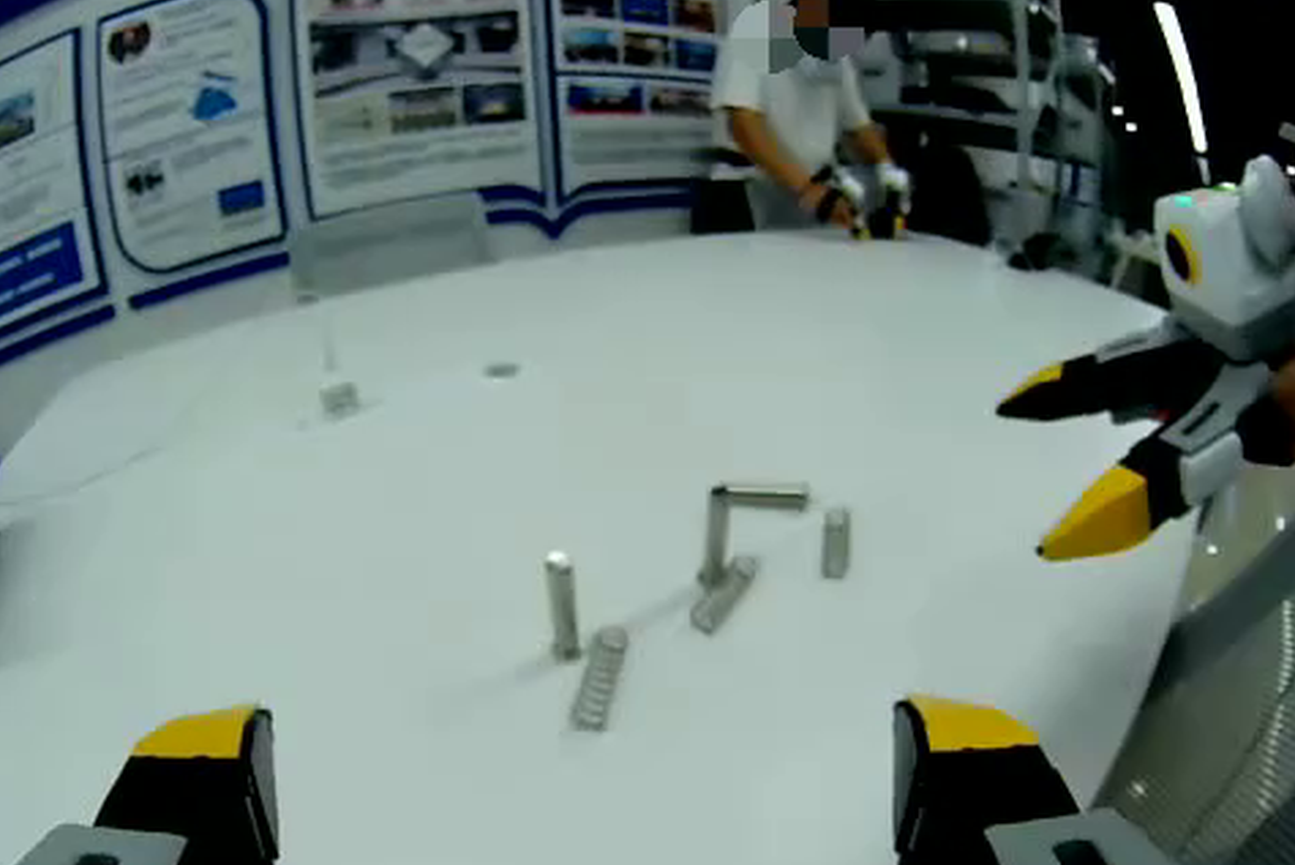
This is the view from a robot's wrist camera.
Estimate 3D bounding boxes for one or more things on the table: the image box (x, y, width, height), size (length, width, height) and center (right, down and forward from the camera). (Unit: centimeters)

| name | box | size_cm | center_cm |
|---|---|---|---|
| silver metal pin | [545, 551, 36, 112] | [1.1, 0.9, 5.8] | [-3.6, 8.3, 25.0] |

